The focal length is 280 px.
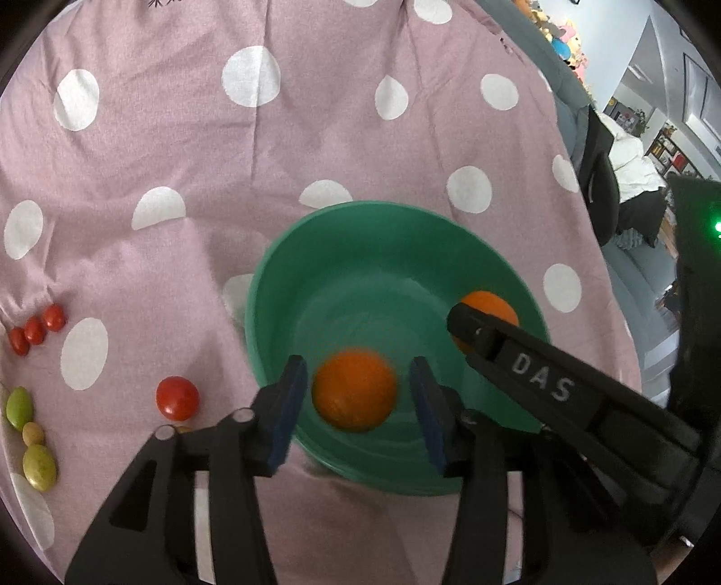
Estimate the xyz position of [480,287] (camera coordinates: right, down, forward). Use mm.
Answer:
(105, -6, 230)

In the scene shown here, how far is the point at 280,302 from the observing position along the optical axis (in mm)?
175

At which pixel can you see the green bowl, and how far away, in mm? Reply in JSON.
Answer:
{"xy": [271, 288], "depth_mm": 155}

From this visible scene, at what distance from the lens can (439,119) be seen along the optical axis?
322 mm

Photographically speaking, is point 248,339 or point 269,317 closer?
point 248,339

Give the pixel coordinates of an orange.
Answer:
(353, 391)

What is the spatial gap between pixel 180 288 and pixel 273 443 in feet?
0.620

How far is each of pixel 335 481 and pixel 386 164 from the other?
352 millimetres

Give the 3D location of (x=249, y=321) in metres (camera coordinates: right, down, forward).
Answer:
(-0.053, 0.013, 0.124)

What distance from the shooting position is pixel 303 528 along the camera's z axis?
0.360 feet

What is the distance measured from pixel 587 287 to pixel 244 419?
43.2cm

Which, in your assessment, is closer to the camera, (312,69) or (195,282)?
(195,282)

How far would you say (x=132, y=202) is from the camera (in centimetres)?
21.7

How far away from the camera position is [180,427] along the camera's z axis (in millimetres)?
138

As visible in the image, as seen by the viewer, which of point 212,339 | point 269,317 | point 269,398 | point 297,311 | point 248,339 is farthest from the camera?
point 297,311

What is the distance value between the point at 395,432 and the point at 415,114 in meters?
0.387

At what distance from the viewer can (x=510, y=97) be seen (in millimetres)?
302

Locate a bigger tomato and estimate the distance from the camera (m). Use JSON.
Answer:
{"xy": [177, 398], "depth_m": 0.136}

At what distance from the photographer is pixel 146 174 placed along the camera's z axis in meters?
0.207

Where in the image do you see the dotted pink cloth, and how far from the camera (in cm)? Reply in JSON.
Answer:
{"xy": [189, 148], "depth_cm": 21.8}

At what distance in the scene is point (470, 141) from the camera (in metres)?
0.325
